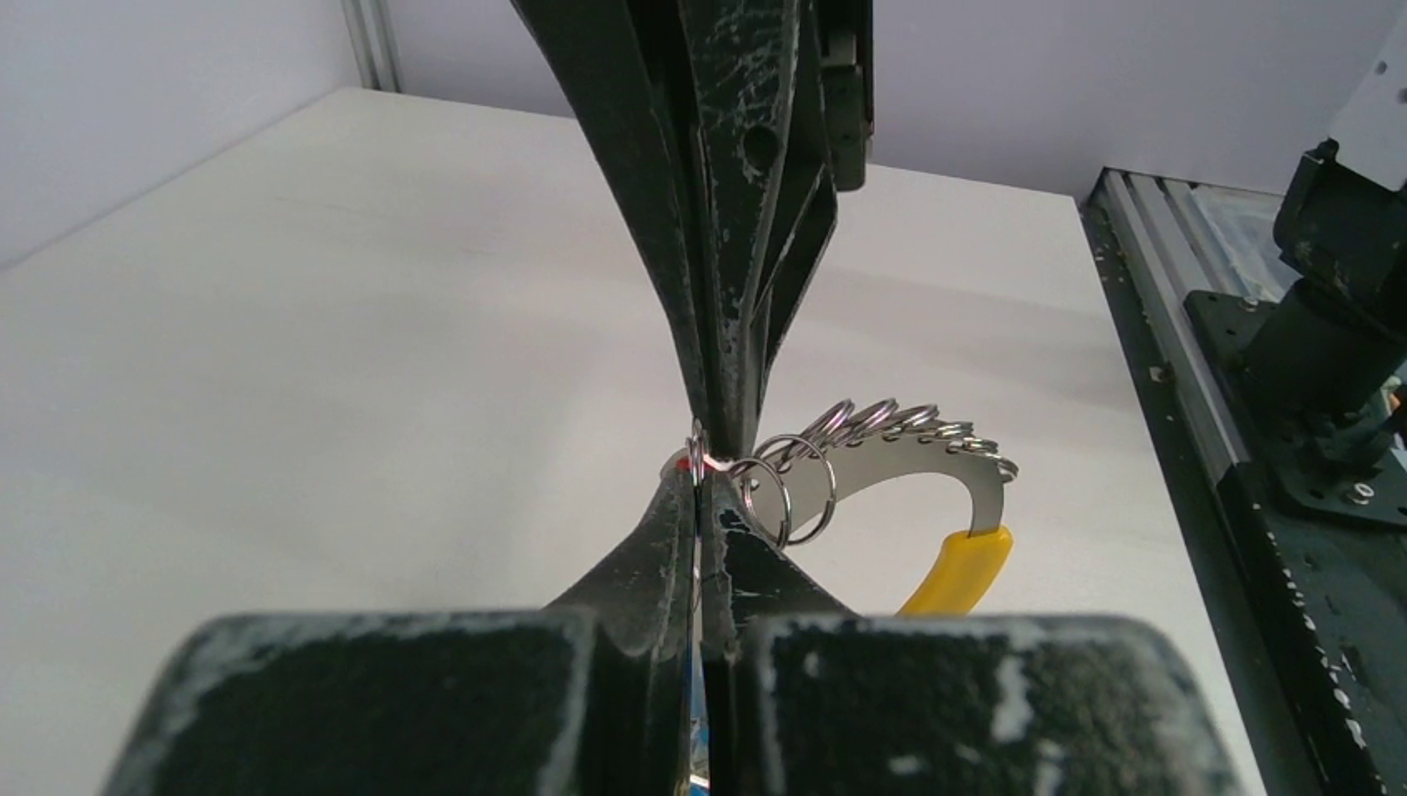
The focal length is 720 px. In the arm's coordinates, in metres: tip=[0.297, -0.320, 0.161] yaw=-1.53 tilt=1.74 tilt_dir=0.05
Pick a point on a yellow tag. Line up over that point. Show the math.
Yellow tag: at (969, 563)
Where the gripper would land: (685, 784)
Offset right in the image ≈ 0.069 m
Offset up in the image ≈ 0.009 m
Image right, in the arm's axes = (cos(yaw), sin(yaw)) = (cos(-1.53), sin(-1.53)) = (0.041, -0.999)
Image up, in the arm's axes = (-sin(yaw), cos(yaw)) = (0.999, 0.041)
Move = offset right × image right + offset up × image up = 0.069 × (0.041, -0.999) + 0.009 × (0.999, 0.041) = (0.012, -0.069) m
Target = tip + move = (0.297, -0.320) + (0.012, -0.069) = (0.309, -0.389) m
Length of the move = √(0.012² + (-0.069)²) = 0.070 m
Lined up to begin with (within 0.02 m)? 0.070 ≥ 0.02, so no
